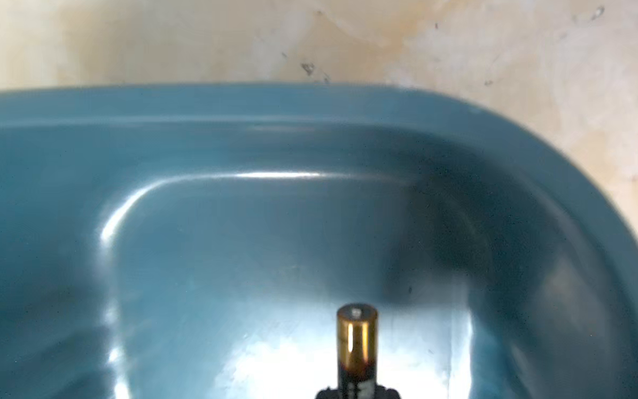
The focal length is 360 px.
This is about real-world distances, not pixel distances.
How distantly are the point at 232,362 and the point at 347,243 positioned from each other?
0.060 meters

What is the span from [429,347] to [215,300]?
7.7 cm

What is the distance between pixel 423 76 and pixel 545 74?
3.7 centimetres

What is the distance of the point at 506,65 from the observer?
10.9 cm

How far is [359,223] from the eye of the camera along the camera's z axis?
120 mm

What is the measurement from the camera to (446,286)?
0.119 meters

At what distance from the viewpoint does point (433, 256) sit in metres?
0.118

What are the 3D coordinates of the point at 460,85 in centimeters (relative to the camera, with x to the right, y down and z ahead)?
(4.5, -3.3, 11.2)

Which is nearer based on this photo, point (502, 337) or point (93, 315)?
point (502, 337)

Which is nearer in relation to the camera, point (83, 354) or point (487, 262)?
point (487, 262)

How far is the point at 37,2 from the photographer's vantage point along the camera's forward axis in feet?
0.424

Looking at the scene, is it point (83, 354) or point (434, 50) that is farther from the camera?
point (83, 354)

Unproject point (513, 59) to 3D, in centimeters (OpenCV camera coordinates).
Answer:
(6.1, -4.0, 10.9)

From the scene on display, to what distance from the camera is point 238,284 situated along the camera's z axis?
12.8cm

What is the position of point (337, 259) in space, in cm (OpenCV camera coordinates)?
(0.7, 1.9, 12.2)

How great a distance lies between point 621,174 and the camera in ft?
0.353

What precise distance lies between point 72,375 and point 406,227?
13.0cm

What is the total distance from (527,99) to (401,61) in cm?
4.1

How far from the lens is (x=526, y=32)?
107 millimetres

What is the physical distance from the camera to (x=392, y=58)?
11.4cm
